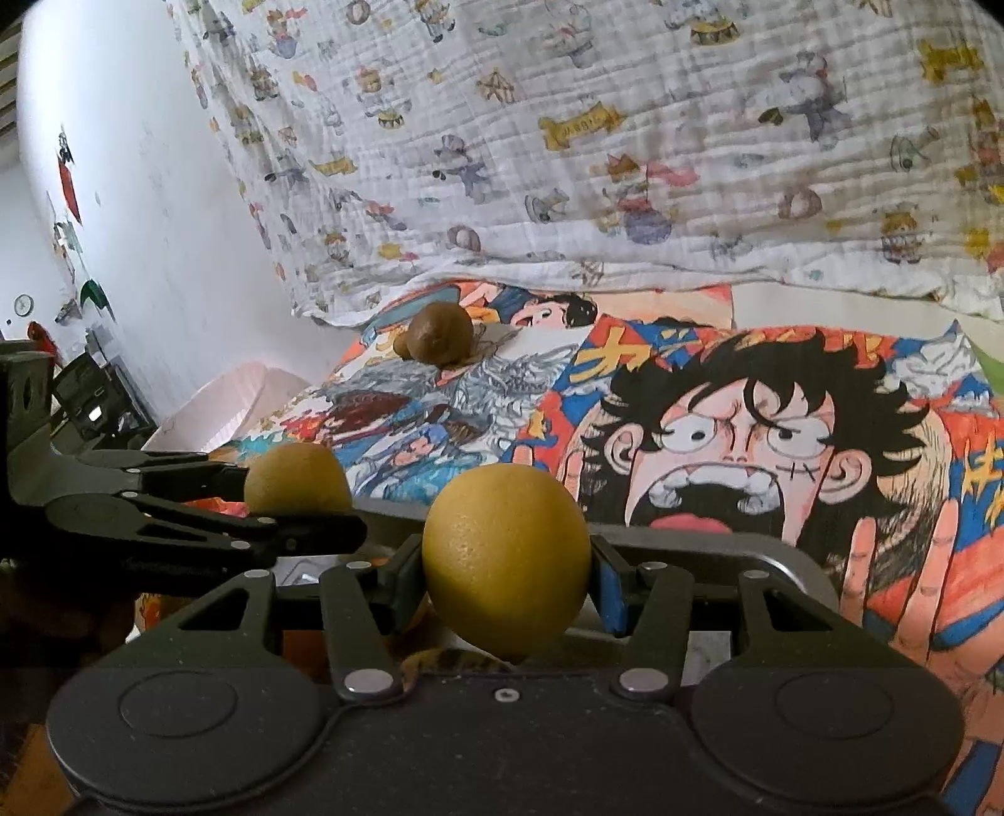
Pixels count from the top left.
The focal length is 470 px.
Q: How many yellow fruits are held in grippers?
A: Two.
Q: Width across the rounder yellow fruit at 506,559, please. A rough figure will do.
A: 5 cm
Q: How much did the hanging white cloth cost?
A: I can't tell its price from the photo.
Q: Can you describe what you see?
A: My gripper holds a yellow fruit over a metal tray, with another gripper holding a second one at the left, a brown round object on a colorful cartoon-printed cloth, and a patterned white cloth hanging behind.
